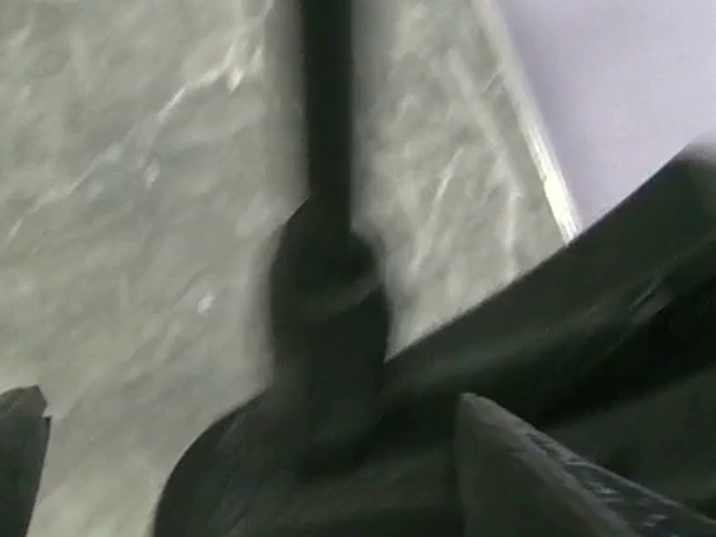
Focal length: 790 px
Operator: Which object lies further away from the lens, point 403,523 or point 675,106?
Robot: Point 675,106
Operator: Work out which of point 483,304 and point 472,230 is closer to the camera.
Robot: Point 483,304
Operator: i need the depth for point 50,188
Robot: 13.5 in
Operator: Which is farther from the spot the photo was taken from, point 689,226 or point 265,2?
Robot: Point 265,2
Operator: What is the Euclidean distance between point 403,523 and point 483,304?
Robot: 2.0 in
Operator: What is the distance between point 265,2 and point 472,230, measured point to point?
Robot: 6.9 in
